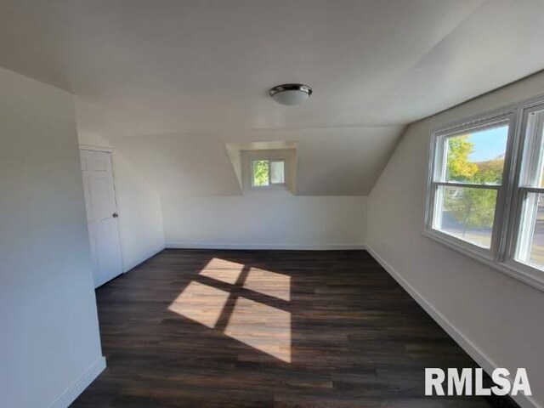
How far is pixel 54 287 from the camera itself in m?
1.59

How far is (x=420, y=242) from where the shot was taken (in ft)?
9.35

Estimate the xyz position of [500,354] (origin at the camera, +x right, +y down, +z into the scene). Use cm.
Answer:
(161, 107, 176)

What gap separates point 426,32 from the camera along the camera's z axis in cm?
104

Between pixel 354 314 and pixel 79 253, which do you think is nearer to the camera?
pixel 79 253

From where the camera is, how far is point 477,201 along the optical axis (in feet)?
6.84

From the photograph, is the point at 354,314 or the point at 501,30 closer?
the point at 501,30

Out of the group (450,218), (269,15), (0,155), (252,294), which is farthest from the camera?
(252,294)

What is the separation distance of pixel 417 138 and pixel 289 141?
1.59 meters

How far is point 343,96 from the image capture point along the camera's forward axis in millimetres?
1915

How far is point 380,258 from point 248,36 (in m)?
3.88

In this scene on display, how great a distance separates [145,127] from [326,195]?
3106mm

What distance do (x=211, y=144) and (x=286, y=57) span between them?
2423 mm

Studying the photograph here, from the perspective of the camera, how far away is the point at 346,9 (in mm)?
879

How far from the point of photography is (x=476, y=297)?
200 cm

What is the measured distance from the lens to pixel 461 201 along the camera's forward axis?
2.28 m

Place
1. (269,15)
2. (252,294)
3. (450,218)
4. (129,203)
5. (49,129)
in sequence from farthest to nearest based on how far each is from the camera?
(129,203) > (252,294) > (450,218) > (49,129) > (269,15)

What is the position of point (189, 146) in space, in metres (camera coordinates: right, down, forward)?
(-1.15, -0.81, 3.51)

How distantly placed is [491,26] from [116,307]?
3.77 meters

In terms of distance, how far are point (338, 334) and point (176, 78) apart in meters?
2.45

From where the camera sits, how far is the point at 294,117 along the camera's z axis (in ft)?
8.57

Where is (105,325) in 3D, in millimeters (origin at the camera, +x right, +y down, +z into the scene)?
(-1674, 1229, 2516)

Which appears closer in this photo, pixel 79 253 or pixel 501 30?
pixel 501 30
